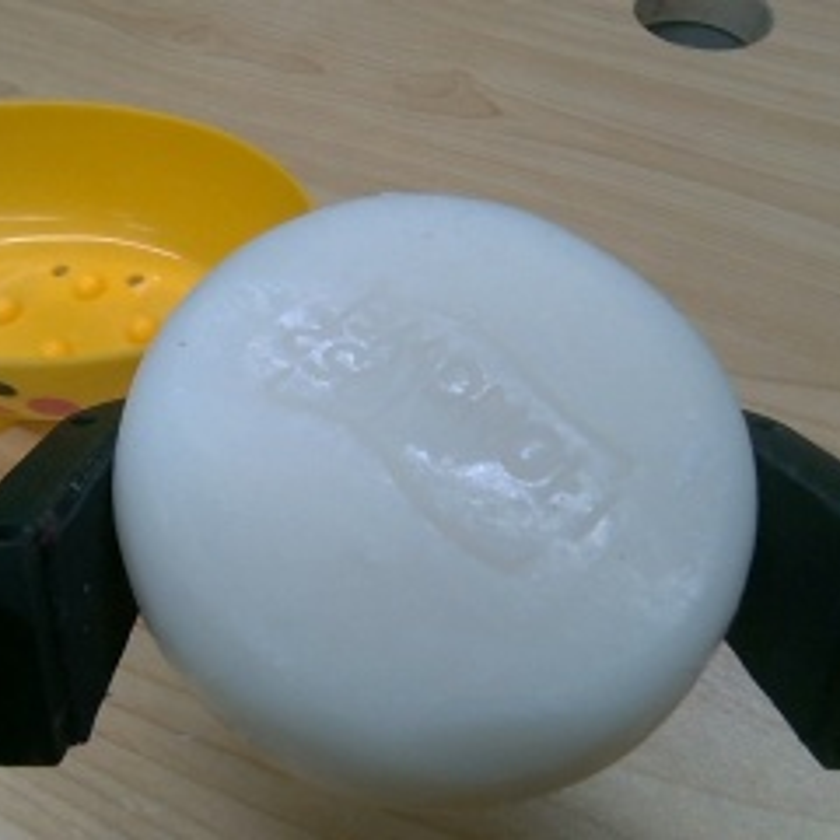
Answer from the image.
A gripper closing on the soap needs an opening of about 6cm.
The camera sees the soap at a depth of 7cm.
